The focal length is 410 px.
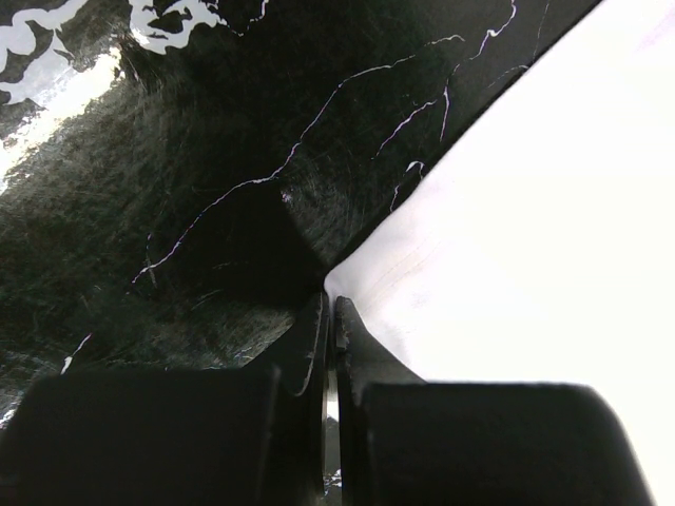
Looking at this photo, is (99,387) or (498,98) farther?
(498,98)

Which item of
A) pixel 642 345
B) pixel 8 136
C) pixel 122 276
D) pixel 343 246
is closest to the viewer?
pixel 8 136

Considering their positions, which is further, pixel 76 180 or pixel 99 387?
pixel 76 180

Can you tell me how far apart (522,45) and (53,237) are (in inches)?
6.39

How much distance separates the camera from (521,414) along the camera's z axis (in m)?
0.033

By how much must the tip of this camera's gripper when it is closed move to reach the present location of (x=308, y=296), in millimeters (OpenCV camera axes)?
(-9, -5, 1)

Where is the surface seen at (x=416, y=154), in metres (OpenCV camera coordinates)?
(0.027, -0.036, 0.143)

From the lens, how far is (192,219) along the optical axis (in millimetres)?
127

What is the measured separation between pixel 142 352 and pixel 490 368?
14.9 centimetres

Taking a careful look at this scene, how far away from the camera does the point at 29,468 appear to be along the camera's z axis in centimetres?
3.0

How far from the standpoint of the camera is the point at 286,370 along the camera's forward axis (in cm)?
8.3

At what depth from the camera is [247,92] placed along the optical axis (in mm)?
119

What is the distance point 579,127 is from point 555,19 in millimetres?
40

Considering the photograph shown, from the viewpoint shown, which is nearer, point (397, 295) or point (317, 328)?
point (317, 328)

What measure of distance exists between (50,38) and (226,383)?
0.112 metres

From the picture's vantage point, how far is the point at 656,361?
0.226 m

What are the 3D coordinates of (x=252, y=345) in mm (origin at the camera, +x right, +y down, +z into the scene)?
(-32, 32, 151)

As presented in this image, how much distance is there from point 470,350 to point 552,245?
2.27 inches

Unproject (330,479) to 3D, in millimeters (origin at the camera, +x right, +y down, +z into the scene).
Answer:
(-4, 100, 184)

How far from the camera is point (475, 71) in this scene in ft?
0.455

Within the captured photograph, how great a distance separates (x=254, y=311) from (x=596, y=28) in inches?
6.23

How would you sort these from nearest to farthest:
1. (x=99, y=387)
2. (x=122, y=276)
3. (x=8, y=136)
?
1. (x=99, y=387)
2. (x=8, y=136)
3. (x=122, y=276)

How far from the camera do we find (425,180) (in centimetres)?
14.7

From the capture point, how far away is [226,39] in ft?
0.370

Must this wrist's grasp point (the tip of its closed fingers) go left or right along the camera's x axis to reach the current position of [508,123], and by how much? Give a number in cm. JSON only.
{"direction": "right", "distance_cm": 6.4}

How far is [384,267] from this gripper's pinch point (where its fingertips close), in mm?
25

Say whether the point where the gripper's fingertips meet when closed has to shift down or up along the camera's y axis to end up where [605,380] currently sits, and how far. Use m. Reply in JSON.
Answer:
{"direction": "down", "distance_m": 0.047}
